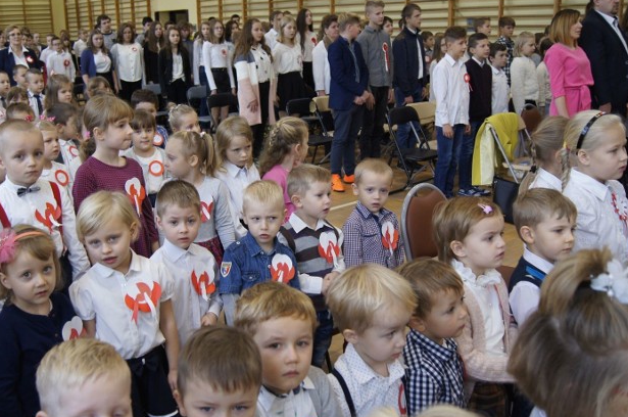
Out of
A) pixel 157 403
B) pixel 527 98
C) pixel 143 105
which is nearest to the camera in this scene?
pixel 157 403

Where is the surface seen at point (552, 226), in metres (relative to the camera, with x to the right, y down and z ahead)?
(0.91, 0.07, 2.46)

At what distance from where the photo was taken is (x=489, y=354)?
2.26 meters

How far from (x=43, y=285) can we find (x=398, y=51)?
6133mm

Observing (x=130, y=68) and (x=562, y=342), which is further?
(x=130, y=68)

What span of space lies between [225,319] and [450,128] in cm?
379

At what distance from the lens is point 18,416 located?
6.50ft

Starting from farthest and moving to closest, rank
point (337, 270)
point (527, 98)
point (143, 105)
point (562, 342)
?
point (527, 98) > point (143, 105) > point (337, 270) > point (562, 342)

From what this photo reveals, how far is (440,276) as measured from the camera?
6.68 feet

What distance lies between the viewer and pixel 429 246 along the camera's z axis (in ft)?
9.93

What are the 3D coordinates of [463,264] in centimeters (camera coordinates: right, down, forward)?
(57, 21, 245)

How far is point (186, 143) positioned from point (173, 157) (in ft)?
0.32

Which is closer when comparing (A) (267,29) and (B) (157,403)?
(B) (157,403)

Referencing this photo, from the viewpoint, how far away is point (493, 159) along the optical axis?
531cm

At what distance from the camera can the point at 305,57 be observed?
30.3 ft

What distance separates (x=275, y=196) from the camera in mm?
2542

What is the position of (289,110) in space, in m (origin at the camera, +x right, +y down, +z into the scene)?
(-0.30, -1.17, 7.46)

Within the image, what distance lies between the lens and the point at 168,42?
945 centimetres

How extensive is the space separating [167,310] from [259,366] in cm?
92

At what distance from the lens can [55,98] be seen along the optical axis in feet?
17.5

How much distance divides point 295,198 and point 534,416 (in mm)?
1570

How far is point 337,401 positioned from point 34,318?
3.40ft

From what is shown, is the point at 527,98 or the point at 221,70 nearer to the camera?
the point at 527,98
